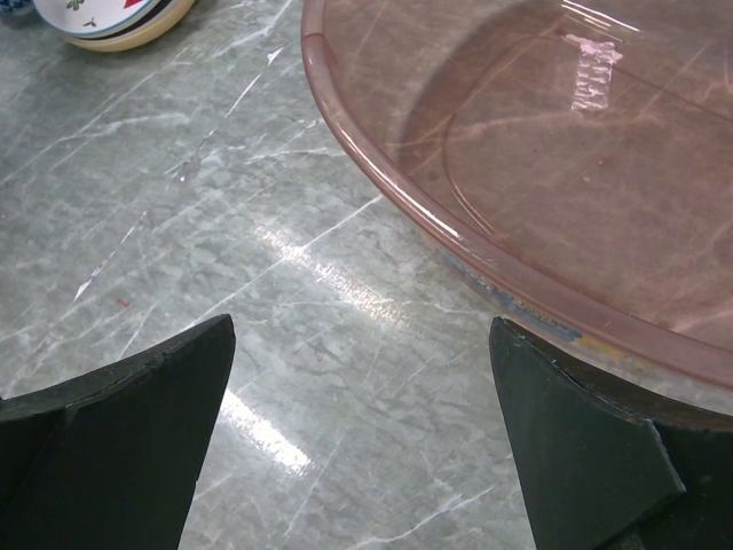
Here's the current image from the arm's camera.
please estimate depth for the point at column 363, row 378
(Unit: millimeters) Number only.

344

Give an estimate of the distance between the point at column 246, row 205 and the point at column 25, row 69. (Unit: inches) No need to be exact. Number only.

15

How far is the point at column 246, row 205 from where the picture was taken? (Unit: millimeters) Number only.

416

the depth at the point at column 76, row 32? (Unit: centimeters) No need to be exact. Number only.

49

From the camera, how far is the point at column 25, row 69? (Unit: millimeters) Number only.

544

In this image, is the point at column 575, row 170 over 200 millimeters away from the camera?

yes

